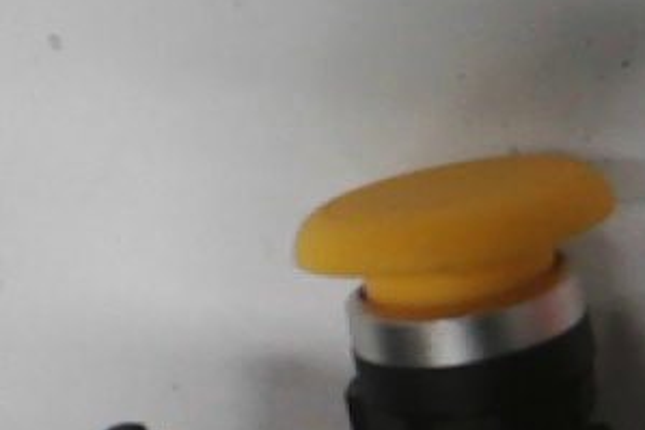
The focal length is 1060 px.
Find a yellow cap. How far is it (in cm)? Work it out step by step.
Location: (451, 240)
Edges: (300, 265), (606, 214)
Size in pixels = √((606 - 300)² + (265 - 214)²) = 310 px
True size ≈ 3.8 cm
Distance from the camera = focal length · true size / size in pixels = 1060 · 3.8 / 310 = 13.0 cm
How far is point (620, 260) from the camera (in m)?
0.15
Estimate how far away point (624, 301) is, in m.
0.15
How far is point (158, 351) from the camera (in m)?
0.15
